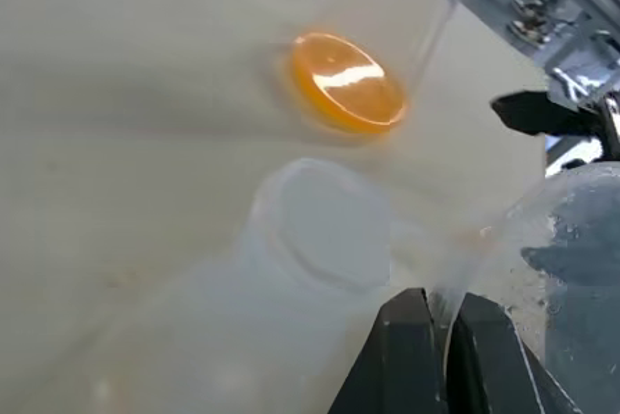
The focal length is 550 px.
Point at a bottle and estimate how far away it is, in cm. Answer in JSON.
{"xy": [359, 59], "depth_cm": 41.0}
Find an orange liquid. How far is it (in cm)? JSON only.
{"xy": [354, 93], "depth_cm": 38.6}
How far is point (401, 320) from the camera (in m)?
0.08
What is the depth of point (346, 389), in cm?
6.9
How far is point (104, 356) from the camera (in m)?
0.20
